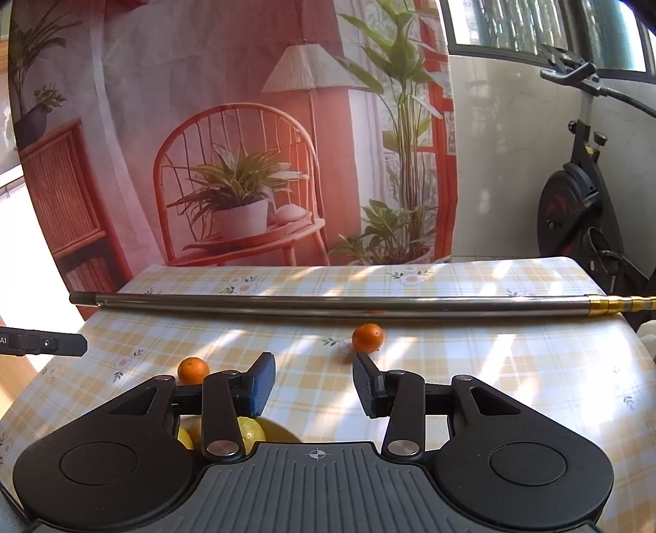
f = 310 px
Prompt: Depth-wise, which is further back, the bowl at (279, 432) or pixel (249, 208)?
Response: pixel (249, 208)

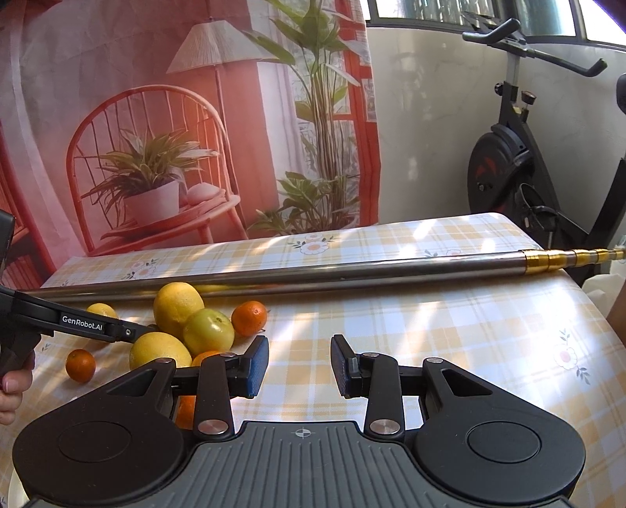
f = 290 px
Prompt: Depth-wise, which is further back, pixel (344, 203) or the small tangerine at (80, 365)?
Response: pixel (344, 203)

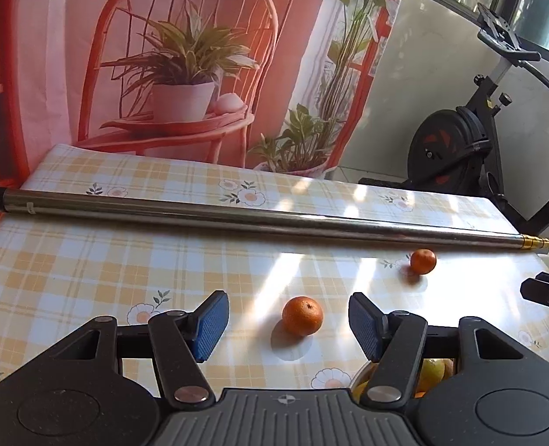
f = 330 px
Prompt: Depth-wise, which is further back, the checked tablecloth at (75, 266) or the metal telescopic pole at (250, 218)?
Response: the metal telescopic pole

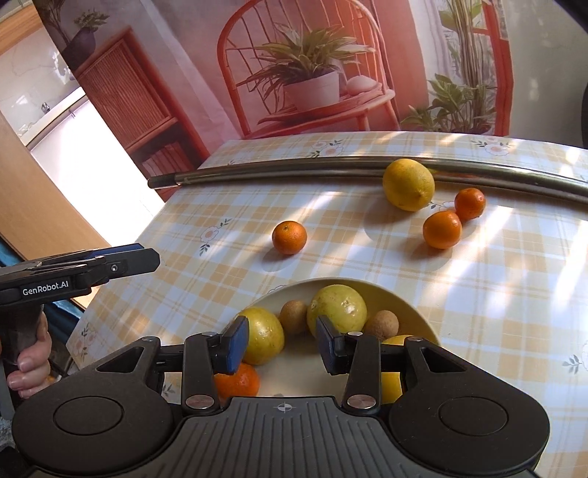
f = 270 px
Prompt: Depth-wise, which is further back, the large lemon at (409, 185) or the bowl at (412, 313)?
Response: the large lemon

